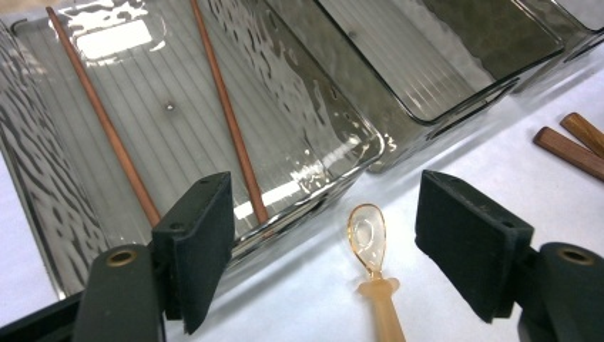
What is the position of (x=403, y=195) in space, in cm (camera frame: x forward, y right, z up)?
(23.9, 7.9, -1.9)

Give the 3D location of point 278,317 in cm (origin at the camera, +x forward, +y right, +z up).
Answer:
(19.1, -1.5, -9.0)

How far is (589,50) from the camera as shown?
32.3cm

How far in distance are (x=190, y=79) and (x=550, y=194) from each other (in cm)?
31.7

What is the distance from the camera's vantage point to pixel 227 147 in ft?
0.752

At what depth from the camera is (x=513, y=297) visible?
0.070 meters

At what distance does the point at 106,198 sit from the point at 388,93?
19.0 centimetres

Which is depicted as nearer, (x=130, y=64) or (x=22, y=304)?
(x=22, y=304)

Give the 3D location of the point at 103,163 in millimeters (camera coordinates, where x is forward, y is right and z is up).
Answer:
(210, -136, 6)

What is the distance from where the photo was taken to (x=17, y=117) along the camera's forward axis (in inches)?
6.27

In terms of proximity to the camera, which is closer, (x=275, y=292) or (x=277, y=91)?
(x=275, y=292)

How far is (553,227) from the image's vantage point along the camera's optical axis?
24.9 centimetres

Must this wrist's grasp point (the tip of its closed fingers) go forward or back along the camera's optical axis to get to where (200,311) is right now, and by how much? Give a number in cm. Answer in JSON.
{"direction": "back", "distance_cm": 4.1}

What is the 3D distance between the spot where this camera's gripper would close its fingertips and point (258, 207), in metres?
0.106

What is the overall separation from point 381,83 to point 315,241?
0.111m

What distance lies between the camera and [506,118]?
0.290 m

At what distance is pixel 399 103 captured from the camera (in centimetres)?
17.6

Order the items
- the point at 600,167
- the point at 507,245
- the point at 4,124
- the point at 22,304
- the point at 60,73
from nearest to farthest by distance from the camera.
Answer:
the point at 507,245
the point at 4,124
the point at 22,304
the point at 60,73
the point at 600,167

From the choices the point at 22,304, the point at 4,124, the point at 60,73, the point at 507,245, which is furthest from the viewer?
the point at 60,73

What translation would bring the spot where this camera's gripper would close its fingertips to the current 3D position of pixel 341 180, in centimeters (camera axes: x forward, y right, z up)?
(3.7, 0.9, 0.3)

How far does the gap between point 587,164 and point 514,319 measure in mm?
159

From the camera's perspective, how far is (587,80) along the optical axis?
331 mm

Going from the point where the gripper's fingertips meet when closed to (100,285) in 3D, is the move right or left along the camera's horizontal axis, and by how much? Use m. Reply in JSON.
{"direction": "left", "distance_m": 0.047}

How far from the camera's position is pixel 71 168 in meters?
0.203

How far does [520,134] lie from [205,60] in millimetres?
291

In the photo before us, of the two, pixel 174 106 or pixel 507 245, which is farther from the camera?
pixel 174 106

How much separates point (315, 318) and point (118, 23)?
0.282m
